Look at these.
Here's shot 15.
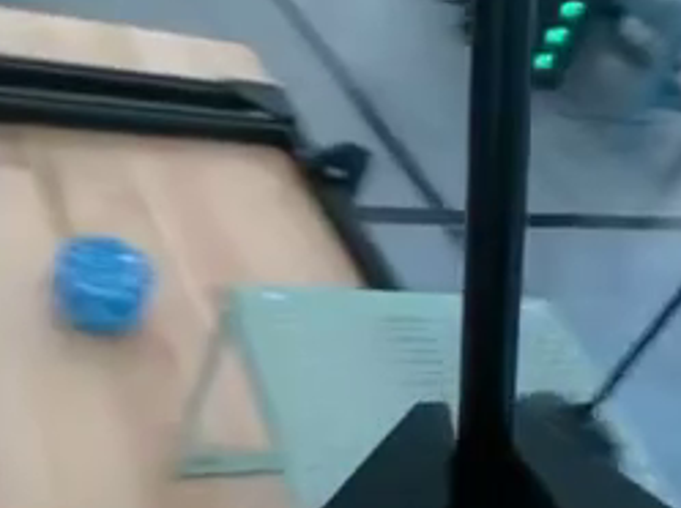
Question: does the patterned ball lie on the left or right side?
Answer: Left

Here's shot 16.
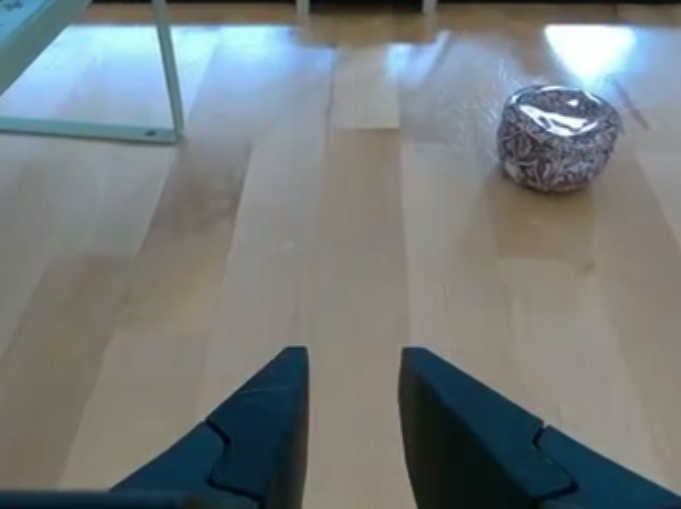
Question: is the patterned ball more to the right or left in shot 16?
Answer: Right

